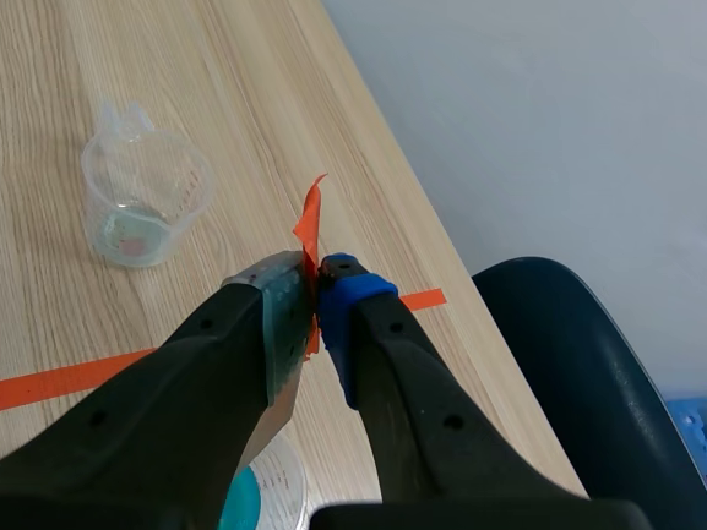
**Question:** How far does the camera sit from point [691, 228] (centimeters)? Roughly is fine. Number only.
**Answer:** 111

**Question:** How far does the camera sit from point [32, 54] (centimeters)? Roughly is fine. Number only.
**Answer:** 46

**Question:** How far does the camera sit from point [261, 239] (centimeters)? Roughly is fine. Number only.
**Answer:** 48

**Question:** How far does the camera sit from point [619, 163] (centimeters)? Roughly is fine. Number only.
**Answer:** 101

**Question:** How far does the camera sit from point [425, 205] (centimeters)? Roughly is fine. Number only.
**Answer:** 65

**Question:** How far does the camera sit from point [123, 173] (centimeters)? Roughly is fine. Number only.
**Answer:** 44

